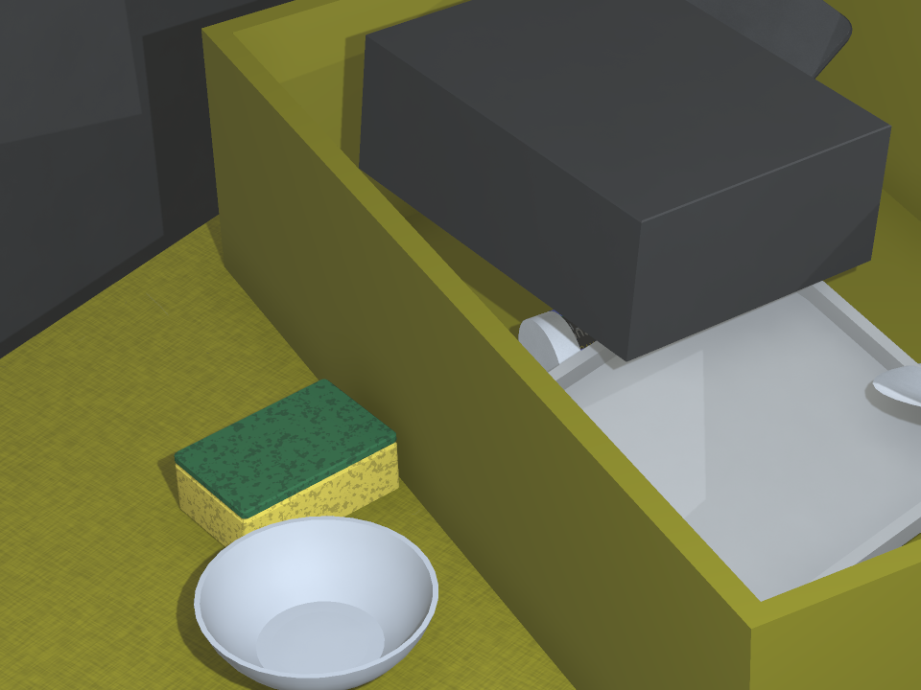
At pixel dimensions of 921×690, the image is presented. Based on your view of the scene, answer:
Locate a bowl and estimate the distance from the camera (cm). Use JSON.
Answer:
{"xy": [317, 602], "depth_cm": 177.2}

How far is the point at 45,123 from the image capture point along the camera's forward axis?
7.002 ft

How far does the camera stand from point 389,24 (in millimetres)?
1973

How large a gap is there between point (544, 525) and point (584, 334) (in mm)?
216

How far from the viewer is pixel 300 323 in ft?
6.337

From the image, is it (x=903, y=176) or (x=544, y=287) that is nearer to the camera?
(x=544, y=287)

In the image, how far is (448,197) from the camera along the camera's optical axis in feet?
6.114

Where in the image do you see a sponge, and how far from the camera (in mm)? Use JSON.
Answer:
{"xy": [288, 464], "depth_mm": 1810}

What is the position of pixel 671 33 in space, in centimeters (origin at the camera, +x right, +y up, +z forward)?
(12.0, 17.8, 190.0)

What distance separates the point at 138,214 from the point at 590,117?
51.6cm

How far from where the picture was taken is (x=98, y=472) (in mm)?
1873

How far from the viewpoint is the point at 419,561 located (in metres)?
1.747

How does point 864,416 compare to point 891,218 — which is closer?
point 864,416

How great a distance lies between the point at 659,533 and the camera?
1557mm

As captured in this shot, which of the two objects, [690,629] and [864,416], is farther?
[864,416]

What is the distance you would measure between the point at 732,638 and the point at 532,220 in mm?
361

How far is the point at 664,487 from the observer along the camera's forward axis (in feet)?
5.882

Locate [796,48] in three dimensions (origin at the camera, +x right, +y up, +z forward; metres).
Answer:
(0.196, 0.173, 1.943)

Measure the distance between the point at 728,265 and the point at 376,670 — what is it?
0.300 m
